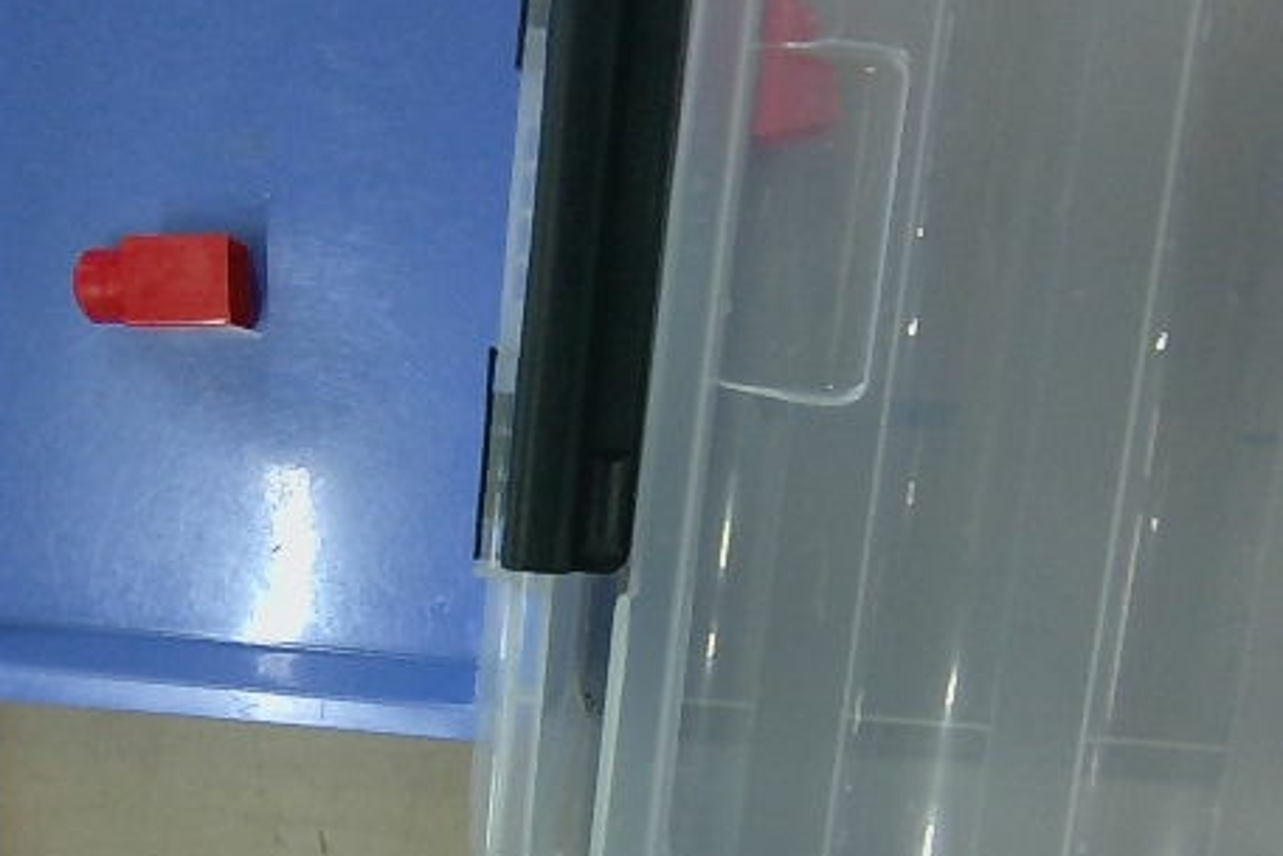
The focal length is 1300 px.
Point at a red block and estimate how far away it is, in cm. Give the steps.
Pixel: (153, 280)
Opposite edges: (74, 280), (257, 280)
Apparent size = 257 - 74 = 183 px
Real size ≈ 6.3 cm
Depth = focal length × real size / apparent size = 1300 × 6.3 / 183 = 44.8 cm
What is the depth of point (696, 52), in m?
0.309
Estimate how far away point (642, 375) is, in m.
0.319
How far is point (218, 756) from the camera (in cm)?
50.5
